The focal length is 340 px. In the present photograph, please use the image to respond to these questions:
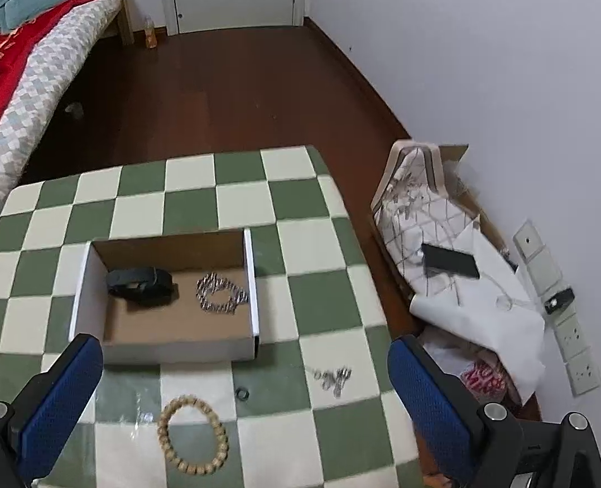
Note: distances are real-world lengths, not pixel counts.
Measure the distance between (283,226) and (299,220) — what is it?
0.079 ft

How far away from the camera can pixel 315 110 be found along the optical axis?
4.558 ft

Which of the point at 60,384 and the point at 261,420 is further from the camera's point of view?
the point at 261,420

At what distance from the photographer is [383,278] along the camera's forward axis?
3.079 ft

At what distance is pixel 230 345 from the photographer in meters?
0.30

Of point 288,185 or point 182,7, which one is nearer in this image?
point 288,185

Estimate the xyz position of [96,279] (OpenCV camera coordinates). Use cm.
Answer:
(-22.1, 4.0, 32.9)

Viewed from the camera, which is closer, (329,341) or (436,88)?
(329,341)

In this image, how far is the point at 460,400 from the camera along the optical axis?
0.249 feet

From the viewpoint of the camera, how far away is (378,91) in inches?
54.64

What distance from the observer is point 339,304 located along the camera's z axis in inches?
15.39

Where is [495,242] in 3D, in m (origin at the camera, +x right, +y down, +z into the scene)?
(0.517, -0.001, 0.804)

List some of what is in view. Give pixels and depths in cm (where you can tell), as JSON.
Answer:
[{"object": "black band", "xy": [141, 285]}, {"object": "black phone", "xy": [451, 263], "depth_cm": 73.4}, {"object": "open cardboard box", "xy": [169, 348], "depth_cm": 28.6}, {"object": "silver chain", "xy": [222, 294]}, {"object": "wooden floor", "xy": [219, 95], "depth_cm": 140.4}, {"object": "wooden bead bracelet", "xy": [192, 436]}]

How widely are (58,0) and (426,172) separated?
71.76 inches

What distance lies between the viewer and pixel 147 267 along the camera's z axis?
370 mm

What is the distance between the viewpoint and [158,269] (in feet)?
1.14

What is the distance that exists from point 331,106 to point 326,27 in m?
0.76

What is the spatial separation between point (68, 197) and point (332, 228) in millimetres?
401
